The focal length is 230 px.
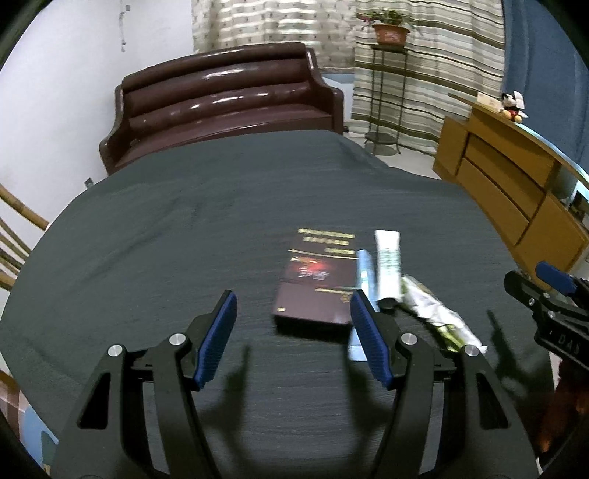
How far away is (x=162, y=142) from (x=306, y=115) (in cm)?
107.5

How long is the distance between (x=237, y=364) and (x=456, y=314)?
0.524 ft

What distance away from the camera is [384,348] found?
0.07 m

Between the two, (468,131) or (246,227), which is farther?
(468,131)

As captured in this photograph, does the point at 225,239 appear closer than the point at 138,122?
Yes

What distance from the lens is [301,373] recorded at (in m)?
0.13

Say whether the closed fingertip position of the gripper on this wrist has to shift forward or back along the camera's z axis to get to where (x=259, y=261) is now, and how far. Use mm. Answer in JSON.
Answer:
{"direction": "forward", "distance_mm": 68}

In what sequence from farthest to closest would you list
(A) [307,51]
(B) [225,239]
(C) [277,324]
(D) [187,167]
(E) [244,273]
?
(A) [307,51] > (D) [187,167] > (B) [225,239] > (E) [244,273] > (C) [277,324]

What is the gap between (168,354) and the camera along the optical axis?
6.2 centimetres

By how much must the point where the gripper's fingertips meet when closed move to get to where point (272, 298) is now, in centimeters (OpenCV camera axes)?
(-1.7, 1.2, 4.0)

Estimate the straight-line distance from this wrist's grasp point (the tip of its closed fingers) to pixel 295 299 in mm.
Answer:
18

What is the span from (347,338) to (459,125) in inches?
62.91

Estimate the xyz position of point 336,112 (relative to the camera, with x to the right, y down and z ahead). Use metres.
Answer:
(0.310, -0.932, 1.488)

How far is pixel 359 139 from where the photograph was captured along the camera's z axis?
194.1 cm

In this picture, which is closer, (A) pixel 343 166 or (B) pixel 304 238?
(B) pixel 304 238

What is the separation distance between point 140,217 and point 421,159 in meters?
2.03

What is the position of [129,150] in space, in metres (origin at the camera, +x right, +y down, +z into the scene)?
(-1.268, -0.672, 1.293)

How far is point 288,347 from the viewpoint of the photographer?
14.1 cm

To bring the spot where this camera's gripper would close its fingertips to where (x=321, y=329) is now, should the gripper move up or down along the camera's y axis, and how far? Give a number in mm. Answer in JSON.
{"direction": "down", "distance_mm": 27}

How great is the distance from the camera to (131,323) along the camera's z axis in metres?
0.15

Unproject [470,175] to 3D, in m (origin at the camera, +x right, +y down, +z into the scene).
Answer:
(1.112, -0.397, 1.078)

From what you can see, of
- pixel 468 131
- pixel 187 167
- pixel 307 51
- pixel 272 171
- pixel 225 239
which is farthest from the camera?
pixel 307 51

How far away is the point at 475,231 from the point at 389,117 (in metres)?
1.90

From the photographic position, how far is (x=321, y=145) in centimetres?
43.5

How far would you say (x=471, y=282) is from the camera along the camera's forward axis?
0.17 m

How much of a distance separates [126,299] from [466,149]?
5.538 ft

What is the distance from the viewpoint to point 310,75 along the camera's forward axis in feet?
5.33
